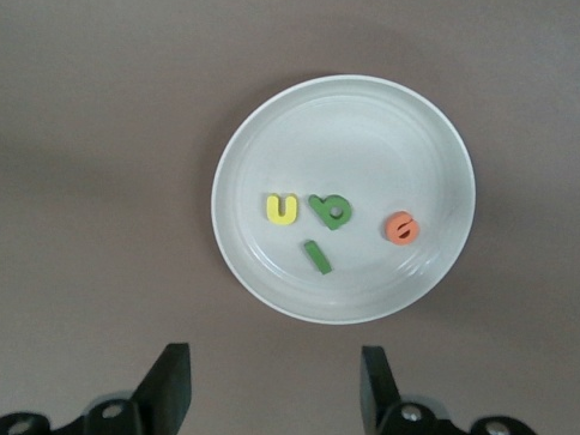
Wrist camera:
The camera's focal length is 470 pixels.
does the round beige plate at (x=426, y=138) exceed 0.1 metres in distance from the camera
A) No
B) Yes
B)
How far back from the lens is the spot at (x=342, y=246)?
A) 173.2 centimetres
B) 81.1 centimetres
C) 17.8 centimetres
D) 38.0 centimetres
D)
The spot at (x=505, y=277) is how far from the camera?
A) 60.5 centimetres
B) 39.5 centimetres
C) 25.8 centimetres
B)
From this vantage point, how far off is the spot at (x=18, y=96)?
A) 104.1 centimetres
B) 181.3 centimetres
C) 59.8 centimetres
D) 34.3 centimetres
D)
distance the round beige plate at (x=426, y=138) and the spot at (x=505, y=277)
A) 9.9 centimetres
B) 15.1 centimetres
B)
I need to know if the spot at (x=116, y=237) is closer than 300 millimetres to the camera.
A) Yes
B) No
B)
